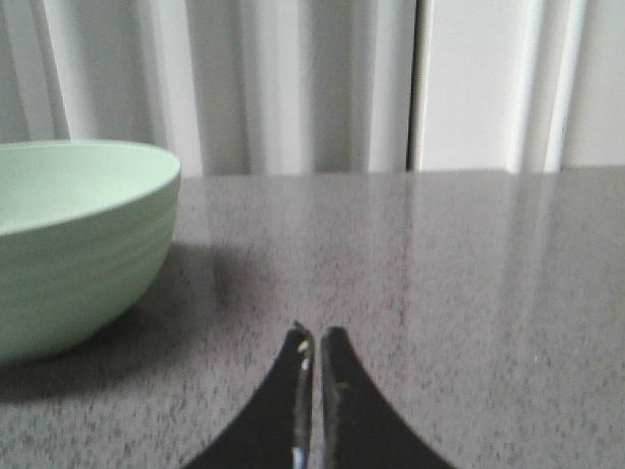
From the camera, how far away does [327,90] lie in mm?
621

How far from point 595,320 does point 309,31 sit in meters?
0.441

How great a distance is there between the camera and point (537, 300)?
0.331 m

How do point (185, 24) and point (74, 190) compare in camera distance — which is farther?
point (185, 24)

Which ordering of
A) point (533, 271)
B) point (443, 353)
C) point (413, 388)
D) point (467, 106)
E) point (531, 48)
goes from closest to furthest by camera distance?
point (413, 388) < point (443, 353) < point (533, 271) < point (531, 48) < point (467, 106)

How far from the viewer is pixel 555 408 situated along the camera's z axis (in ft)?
0.779

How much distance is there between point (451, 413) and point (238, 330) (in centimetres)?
13.2

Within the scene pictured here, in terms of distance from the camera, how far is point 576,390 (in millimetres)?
249

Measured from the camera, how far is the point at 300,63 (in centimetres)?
59.9

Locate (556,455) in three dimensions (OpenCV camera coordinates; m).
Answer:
(0.103, 0.093, 0.212)

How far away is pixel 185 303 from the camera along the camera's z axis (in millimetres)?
336

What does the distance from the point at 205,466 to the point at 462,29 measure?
2.007 feet

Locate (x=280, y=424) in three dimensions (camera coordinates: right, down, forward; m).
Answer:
(-0.005, 0.029, 0.076)

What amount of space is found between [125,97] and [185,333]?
1.424 ft

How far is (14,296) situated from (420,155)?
51.7 centimetres

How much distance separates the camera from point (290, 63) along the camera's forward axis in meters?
0.604

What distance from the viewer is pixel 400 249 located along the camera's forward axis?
1.353 ft

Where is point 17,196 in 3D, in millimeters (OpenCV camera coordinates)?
(-215, -28, 366)

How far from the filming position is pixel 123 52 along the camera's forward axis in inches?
23.97

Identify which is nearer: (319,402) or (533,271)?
(319,402)

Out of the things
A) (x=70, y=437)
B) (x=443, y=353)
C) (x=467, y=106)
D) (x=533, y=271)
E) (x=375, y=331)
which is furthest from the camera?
(x=467, y=106)

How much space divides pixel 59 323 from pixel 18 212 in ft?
0.540

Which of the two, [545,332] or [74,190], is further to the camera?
[74,190]
